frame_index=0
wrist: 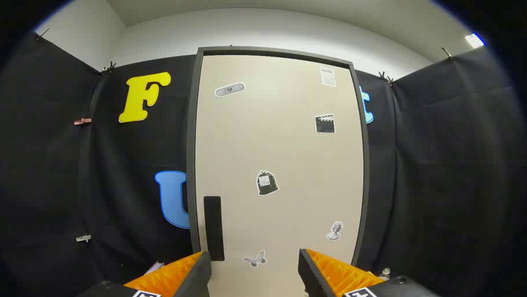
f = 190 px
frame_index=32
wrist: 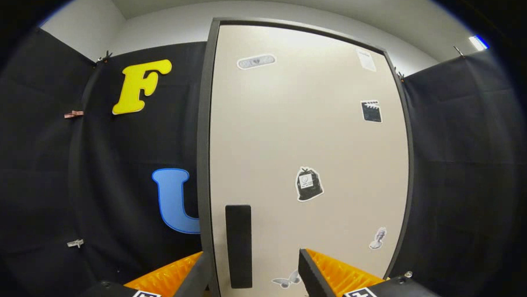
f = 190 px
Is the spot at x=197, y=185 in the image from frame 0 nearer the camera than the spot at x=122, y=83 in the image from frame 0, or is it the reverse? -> The spot at x=197, y=185 in the image from frame 0.
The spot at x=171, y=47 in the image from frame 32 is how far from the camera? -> 79.8 cm.
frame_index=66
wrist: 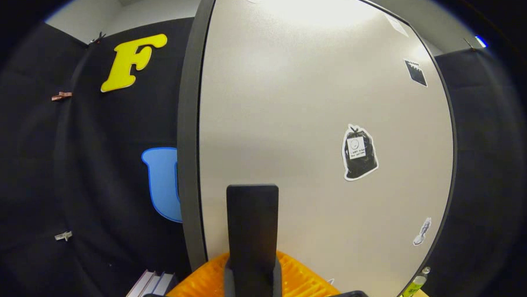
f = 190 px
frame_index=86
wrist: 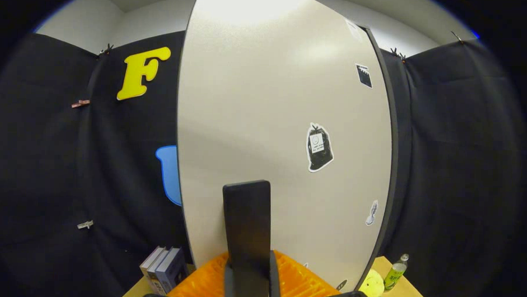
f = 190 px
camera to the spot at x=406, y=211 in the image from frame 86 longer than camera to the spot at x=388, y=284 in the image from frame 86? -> Yes.
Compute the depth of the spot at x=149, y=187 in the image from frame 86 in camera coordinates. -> 73.4 cm.
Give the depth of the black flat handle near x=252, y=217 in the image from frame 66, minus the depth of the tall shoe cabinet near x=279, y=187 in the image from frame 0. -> -24.6 cm.
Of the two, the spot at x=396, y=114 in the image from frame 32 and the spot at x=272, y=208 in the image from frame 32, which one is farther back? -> The spot at x=396, y=114 in the image from frame 32.
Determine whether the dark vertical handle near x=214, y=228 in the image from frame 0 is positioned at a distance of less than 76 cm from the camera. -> Yes.
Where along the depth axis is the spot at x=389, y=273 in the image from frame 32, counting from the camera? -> 26.1 cm.
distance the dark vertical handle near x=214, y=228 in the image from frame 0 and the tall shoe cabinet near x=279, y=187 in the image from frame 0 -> 14.9 cm.
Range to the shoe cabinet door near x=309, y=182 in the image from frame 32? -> 25.0 cm.
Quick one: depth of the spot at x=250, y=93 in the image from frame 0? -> 36.7 cm.
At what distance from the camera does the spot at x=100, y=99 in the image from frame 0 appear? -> 77.6 cm.
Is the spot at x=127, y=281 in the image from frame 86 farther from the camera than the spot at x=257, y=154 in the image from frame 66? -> Yes.
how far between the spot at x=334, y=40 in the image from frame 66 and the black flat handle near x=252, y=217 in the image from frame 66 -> 20.1 cm.
